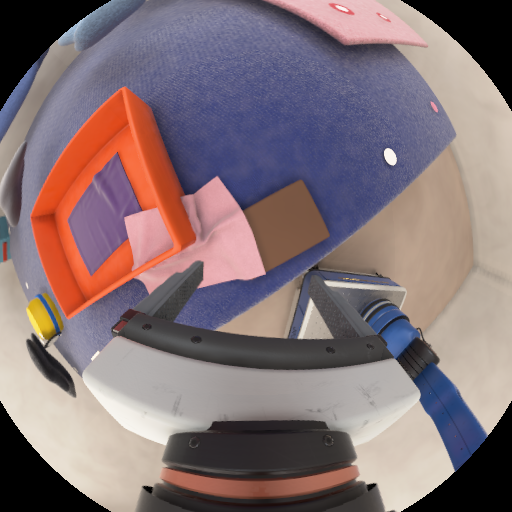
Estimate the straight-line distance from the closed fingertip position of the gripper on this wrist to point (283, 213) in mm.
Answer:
216

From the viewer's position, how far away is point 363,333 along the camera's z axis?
0.09m

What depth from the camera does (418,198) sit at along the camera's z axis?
76.3cm

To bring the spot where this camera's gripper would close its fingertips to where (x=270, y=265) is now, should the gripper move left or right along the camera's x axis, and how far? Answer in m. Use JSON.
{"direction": "right", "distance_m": 0.032}

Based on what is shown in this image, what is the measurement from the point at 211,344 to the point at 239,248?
1.094 ft

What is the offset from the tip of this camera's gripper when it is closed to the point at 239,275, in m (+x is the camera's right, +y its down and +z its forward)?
(-0.041, 0.021, 0.213)

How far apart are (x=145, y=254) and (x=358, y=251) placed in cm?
96.1

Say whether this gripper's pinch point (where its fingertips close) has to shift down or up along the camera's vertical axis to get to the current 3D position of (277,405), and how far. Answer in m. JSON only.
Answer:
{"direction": "down", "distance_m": 0.019}

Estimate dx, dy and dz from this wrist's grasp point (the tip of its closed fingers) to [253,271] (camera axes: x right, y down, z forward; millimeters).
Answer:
(-7, 10, 198)

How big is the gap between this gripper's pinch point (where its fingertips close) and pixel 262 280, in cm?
24.3

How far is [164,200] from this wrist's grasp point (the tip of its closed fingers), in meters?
0.22

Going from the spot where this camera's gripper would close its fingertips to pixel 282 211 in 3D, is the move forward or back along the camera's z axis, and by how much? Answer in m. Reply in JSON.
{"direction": "forward", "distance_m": 0.169}

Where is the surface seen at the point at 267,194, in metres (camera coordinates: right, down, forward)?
(0.027, -0.142, 0.393)

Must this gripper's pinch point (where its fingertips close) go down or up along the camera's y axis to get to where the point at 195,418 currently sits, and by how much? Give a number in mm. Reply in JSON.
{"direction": "down", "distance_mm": 18}

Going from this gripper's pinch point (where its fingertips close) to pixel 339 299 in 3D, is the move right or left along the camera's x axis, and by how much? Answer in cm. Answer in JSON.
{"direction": "right", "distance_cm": 7.3}

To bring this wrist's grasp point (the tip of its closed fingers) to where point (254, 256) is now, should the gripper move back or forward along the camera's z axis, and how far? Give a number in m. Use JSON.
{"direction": "forward", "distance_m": 0.189}

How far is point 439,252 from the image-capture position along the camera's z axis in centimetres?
85.2

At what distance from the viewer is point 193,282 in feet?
0.55

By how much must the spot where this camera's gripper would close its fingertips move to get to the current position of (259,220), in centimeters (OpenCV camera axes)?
(0.6, -10.3, 17.4)

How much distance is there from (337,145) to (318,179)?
11.5 cm
